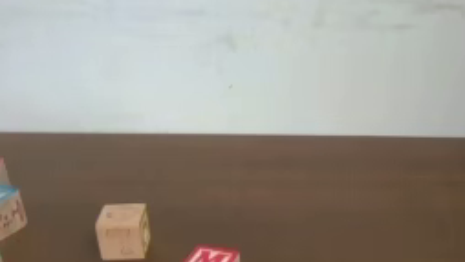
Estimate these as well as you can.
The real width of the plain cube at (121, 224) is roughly 3 centimeters.
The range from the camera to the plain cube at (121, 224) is 41 centimeters.
